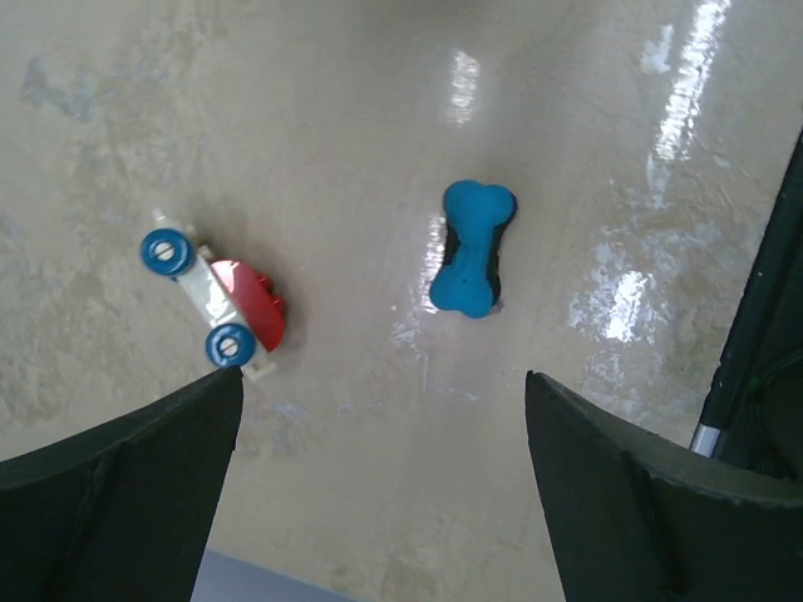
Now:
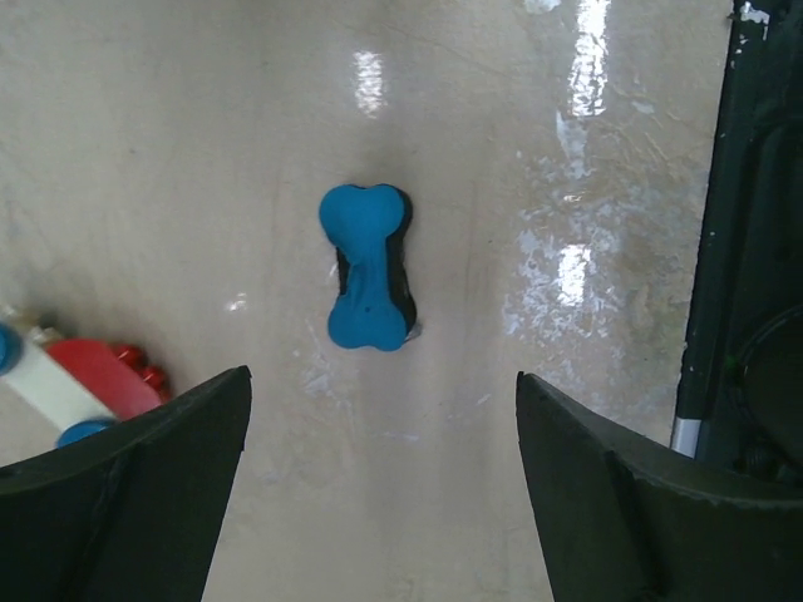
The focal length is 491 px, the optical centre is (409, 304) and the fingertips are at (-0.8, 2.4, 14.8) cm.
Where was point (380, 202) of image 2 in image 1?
[495, 198]
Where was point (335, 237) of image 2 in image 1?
[453, 219]
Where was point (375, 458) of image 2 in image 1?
[437, 408]
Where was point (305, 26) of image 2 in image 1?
[464, 54]
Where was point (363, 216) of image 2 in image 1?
[479, 206]
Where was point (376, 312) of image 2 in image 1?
[471, 284]
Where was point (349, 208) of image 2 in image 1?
[469, 198]
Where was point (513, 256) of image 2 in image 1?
[589, 262]
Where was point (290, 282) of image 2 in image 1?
[403, 250]
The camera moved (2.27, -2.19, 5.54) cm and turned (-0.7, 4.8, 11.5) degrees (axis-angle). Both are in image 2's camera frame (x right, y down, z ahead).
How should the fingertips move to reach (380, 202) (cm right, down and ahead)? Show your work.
In image 1: (495, 198)
Lens distortion: small
Corrected for the turn = (495, 198) rotated by (0.7, -4.8, -11.5) degrees = (430, 182)
Shift in x = 430 - 380 = 50 px
Pixels from centre = 430 - 409 = 21 px
Depth = (focal length × move right - pixels from centre × move ahead) / shift = (491 × 2.27 - 21 × 5.54) / 50 = (1114.57 - 116.34) / 50 = 998.23 / 50 = 20.0 cm
Right of the camera = (x - centre x) × depth / focal length = (380 - 409) × 20.0 / 491 = -1.2 cm
Down from the camera = (y - centre y) × depth / focal length = (202 - 304) × 20.0 / 491 = -4.2 cm
From the fingertips = (right, down, depth) - fingertips = (-1.2, -4.2, 20.0) - (-0.8, 2.4, 14.8) = (-0.4, -6.6, 5.2) cm
If I closed now, would that point be between the fingertips? no
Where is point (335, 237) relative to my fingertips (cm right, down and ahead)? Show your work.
In image 1: (453, 219)
Lens distortion: small
Corrected for the turn = (453, 219) rotated by (0.7, -4.8, -11.5) degrees = (394, 210)
Shift in x = 394 - 335 = 59 px
Pixels from centre = 394 - 409 = -15 px
Depth = (focal length × move right - pixels from centre × move ahead) / shift = (491 × 2.27 - (-15) × 5.54) / 59 = (1114.57 - (-83.1)) / 59 = 1197.67 / 59 = 20.3 cm
Right of the camera = (x - centre x) × depth / focal length = (335 - 409) × 20.3 / 491 = -3.1 cm
Down from the camera = (y - centre y) × depth / focal length = (237 - 304) × 20.3 / 491 = -2.8 cm
From the fingertips = (right, down, depth) - fingertips = (-3.1, -2.8, 20.3) - (-0.8, 2.4, 14.8) = (-2.3, -5.2, 5.5) cm
If I closed now, would that point be between the fingertips? no
